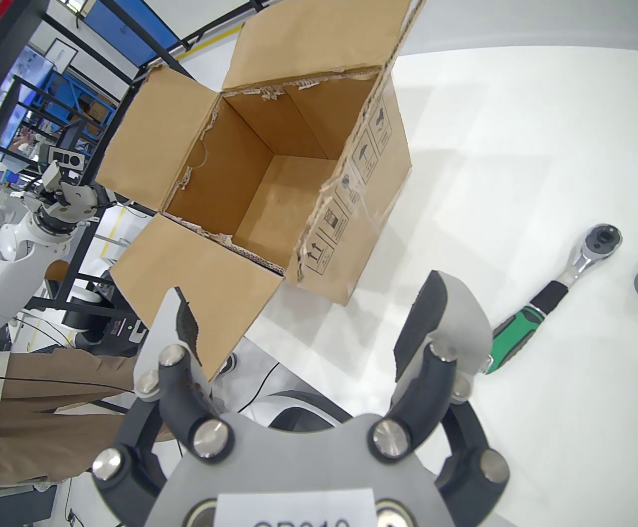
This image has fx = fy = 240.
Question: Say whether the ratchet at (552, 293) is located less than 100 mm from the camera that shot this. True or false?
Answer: False.

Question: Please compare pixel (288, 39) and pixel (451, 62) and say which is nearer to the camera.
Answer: Pixel (288, 39).

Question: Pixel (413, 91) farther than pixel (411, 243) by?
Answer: 55 mm.

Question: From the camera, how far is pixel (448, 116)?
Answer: 347 mm.

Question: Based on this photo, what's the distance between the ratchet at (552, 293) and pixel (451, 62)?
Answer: 389 mm.

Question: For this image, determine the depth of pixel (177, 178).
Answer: 384 mm.

